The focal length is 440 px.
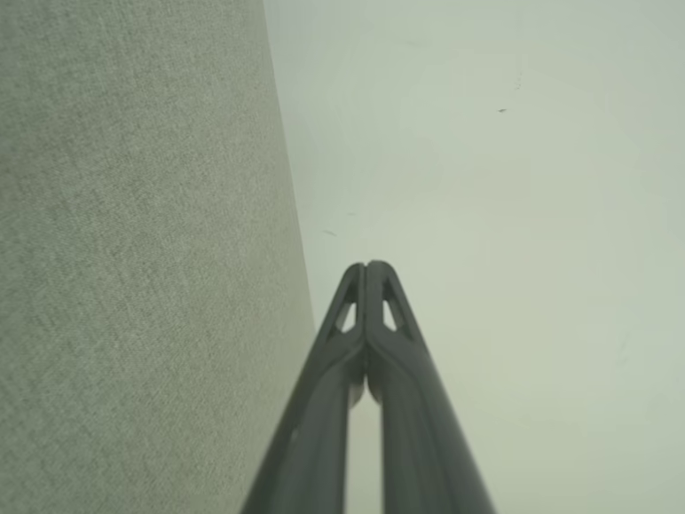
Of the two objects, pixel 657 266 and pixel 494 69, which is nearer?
pixel 494 69

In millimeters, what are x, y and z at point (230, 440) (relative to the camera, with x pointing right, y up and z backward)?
(-77, -127, -294)

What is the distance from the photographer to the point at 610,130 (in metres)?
0.558

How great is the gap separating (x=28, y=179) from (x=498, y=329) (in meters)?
0.712

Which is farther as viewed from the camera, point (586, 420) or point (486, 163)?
point (586, 420)

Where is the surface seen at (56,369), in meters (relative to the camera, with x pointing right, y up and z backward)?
(-0.106, -0.042, -0.159)

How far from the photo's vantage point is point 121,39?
0.631 feet

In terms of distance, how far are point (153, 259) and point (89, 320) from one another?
4.8 cm

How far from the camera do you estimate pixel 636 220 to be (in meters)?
0.611

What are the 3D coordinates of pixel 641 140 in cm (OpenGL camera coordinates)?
(41.0, 16.0, -55.9)

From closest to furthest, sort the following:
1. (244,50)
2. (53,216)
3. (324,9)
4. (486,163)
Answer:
(53,216) → (244,50) → (324,9) → (486,163)

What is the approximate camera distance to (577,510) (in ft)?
3.094

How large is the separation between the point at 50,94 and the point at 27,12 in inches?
1.06

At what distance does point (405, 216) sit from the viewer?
0.648 m

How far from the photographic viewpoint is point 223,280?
11.42 inches

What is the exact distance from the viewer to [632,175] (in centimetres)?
58.2

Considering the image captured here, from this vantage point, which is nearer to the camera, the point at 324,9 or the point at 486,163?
the point at 324,9

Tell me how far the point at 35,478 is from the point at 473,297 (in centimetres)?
64.6

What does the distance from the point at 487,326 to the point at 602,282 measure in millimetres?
197

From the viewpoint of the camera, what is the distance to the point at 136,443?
201 millimetres

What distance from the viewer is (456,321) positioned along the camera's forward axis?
731 mm

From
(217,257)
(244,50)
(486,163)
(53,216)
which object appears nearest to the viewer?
(53,216)

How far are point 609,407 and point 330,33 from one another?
2.681ft
